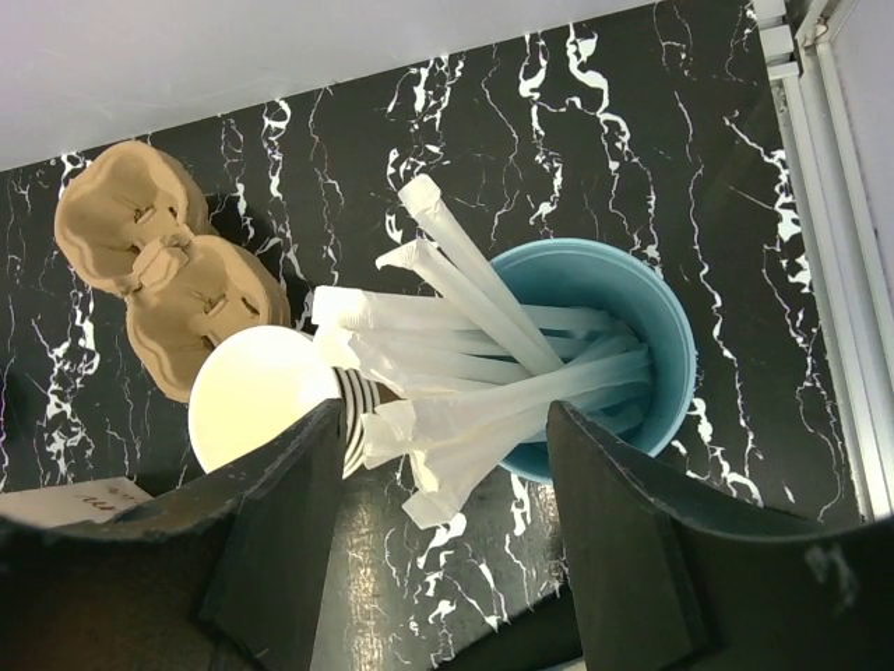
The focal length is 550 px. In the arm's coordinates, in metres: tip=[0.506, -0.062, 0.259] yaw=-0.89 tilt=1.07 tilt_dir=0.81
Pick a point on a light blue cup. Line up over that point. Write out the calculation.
Light blue cup: pixel (566, 271)
Spot straight below the gripper: (476, 419)
Error right in the picture: about 0.031 m
Error up in the picture: about 0.076 m
Picture right, in the arm's axes = (cos(yaw), sin(yaw)) = (cos(-0.89), sin(-0.89)) = (0.629, -0.777)
Picture up, in the arm's axes = (-sin(yaw), cos(yaw)) = (0.777, 0.629)
Move = error right * picture right + error up * picture up = 0.031 * (0.629, -0.777) + 0.076 * (0.777, 0.629) = (0.079, 0.024) m
New position = tip + move = (0.506, -0.062) + (0.079, 0.024) = (0.585, -0.038) m
Distance to move = sqrt(0.079^2 + 0.024^2) = 0.083 m
Lined up before moving (within 0.02 m)? 0.083 >= 0.02, so no
